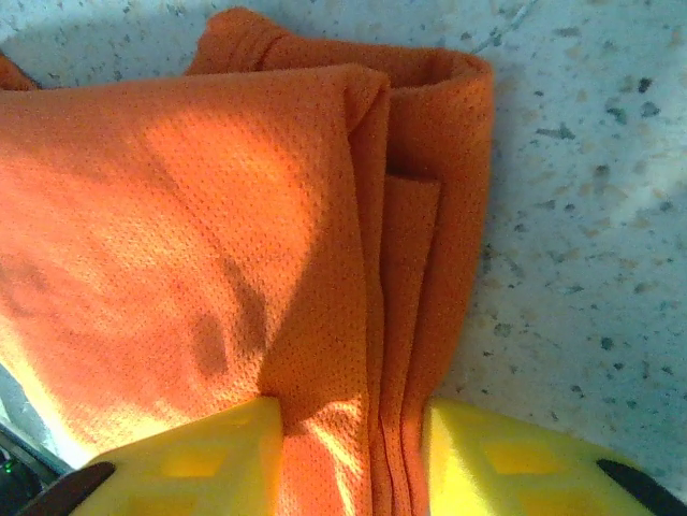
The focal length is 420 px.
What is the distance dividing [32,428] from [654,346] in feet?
1.486

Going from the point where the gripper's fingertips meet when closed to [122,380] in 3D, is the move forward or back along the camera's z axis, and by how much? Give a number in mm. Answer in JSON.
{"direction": "forward", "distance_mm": 38}

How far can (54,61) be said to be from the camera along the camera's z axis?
135 millimetres

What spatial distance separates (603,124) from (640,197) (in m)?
0.012

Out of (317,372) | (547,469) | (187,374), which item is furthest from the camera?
(187,374)

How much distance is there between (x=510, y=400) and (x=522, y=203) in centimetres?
4.3

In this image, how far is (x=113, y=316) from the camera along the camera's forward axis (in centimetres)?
12.4

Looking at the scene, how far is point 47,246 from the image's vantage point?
0.122 metres

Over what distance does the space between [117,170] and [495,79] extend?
0.079 m

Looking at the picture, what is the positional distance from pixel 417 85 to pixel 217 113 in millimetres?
36

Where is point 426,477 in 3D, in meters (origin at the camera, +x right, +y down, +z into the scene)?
(0.018, 0.049, 0.095)

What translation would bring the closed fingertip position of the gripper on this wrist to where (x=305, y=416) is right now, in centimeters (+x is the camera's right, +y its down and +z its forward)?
(-1.0, 0.0, 0.0)

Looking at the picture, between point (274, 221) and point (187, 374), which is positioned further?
point (187, 374)

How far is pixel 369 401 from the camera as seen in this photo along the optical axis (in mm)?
88

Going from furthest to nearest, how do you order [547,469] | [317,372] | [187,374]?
[187,374] → [317,372] → [547,469]

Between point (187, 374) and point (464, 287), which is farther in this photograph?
point (187, 374)

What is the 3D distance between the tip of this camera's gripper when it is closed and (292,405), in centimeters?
1.3

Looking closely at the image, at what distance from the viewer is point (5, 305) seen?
14.2 cm

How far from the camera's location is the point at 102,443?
14.4cm

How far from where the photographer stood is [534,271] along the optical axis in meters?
0.076

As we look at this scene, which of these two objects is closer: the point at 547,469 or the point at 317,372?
the point at 547,469

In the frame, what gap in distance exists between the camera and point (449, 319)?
0.083 m

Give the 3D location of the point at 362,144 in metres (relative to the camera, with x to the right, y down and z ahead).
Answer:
(0.003, -0.020, 0.071)

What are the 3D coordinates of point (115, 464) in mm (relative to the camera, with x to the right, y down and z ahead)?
(-35, 31, 63)

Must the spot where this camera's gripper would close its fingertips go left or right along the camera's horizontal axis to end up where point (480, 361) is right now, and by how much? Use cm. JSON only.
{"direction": "right", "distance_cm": 2.7}

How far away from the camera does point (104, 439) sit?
0.142m
